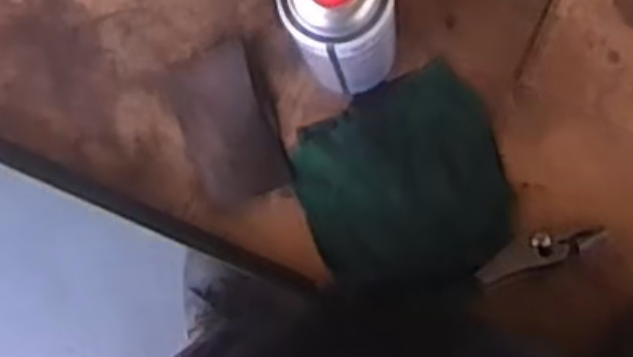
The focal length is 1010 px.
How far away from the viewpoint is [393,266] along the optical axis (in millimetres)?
733

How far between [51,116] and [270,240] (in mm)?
198

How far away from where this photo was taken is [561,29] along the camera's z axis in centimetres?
73.2

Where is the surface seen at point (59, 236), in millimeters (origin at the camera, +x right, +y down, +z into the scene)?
(-427, 96, 1662)

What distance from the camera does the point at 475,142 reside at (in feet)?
2.424

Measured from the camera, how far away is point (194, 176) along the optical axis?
760 millimetres

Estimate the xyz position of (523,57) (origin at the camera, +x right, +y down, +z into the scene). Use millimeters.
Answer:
(149, -87, 740)

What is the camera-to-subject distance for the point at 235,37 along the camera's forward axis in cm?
75.4

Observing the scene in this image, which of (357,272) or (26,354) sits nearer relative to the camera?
(357,272)

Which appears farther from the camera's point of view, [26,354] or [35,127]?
[26,354]

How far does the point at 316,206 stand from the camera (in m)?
0.748

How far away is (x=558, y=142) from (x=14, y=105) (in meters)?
0.411

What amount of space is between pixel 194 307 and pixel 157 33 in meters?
0.817

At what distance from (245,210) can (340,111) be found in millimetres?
102

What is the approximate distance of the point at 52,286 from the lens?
64.87 inches

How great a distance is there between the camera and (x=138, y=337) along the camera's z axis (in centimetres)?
158.5

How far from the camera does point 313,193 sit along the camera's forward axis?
749 mm

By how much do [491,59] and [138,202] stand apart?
285mm

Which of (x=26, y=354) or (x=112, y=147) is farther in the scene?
(x=26, y=354)

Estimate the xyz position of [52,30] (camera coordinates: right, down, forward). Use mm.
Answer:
(-204, -114, 774)

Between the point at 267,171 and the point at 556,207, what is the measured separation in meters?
0.210
